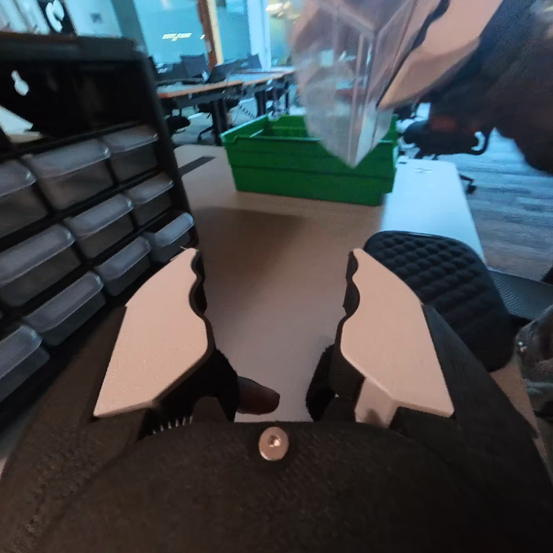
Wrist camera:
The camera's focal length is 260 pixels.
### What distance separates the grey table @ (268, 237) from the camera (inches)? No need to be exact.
14 inches.

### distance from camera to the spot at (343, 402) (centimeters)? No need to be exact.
6 centimeters.

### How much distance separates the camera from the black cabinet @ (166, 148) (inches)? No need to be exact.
10 inches.

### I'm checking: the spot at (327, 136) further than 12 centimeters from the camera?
Yes.

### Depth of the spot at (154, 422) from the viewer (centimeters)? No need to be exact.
6 centimeters.

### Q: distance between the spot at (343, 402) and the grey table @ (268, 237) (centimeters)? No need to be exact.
32 centimeters.

